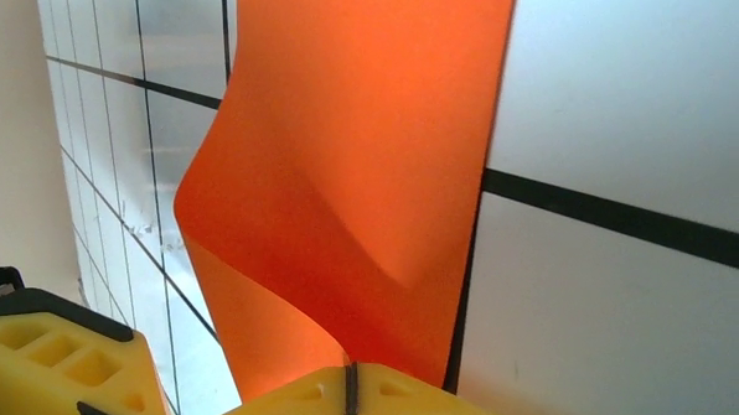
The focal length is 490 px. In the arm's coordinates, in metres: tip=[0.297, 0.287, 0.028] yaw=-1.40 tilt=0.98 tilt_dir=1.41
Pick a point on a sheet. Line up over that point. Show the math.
Sheet: pixel (367, 134)
Spot straight below the gripper: (410, 370)
Offset right in the picture ≈ -0.010 m
Offset up in the picture ≈ 0.048 m
Picture right, in the arm's axes = (cos(yaw), sin(yaw)) = (cos(-1.40), sin(-1.40)) = (0.170, -0.985)
Picture up, in the arm's axes = (-sin(yaw), cos(yaw)) = (0.985, 0.170)
Move = offset right × picture right + offset up × picture up = -0.010 × (0.170, -0.985) + 0.048 × (0.985, 0.170) = (0.046, 0.018) m
Goal = tip + move = (0.297, 0.287) + (0.046, 0.018) = (0.343, 0.305) m
Length of the move = √(0.046² + 0.018²) = 0.049 m
Lined up already (within 0.02 m)? 0.049 ≥ 0.02, so no
